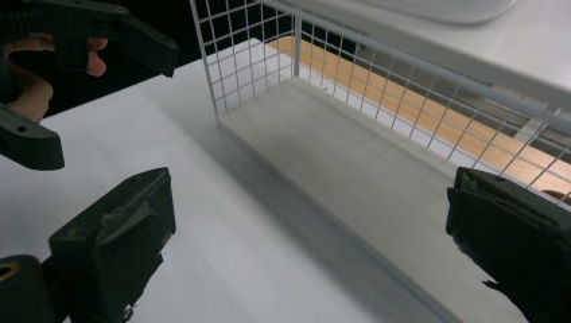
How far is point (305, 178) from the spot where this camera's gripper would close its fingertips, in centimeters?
21.3

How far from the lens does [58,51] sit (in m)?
0.183

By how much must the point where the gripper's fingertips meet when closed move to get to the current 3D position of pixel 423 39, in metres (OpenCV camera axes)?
(0.059, -0.066, 0.030)

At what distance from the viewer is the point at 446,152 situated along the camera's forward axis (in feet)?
1.217

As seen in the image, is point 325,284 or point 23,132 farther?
point 325,284

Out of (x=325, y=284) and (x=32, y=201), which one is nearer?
(x=325, y=284)

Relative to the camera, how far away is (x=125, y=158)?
0.364 m

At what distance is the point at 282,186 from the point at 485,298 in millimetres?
212

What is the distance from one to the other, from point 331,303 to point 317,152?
16.6 cm

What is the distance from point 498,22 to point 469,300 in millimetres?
210

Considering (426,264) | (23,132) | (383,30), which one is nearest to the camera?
(23,132)

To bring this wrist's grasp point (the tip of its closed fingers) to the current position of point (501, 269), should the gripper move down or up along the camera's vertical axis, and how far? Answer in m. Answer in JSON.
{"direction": "down", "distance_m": 0.021}

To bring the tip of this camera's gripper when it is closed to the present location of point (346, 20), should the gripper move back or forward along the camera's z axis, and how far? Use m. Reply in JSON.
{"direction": "forward", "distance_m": 0.061}

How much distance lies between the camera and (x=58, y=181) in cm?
33.9

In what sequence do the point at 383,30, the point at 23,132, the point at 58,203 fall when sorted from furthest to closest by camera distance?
the point at 58,203, the point at 383,30, the point at 23,132

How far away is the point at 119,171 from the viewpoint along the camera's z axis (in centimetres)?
35.0

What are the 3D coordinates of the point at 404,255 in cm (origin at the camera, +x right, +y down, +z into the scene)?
(10.8, 8.5, 26.4)

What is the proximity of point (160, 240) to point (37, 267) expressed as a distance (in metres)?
0.030

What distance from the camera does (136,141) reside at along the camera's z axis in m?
0.385

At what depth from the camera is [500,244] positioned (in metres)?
0.072

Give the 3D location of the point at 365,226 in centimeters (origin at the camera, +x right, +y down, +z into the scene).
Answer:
(7.8, 6.4, 28.3)

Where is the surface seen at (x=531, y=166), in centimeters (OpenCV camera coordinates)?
(31.4, 0.6, 37.0)

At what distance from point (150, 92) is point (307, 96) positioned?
0.821 feet

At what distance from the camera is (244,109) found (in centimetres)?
40.9

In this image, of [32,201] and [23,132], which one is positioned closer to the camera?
[23,132]

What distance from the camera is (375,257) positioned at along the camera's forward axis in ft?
0.912

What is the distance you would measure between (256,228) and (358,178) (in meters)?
0.124
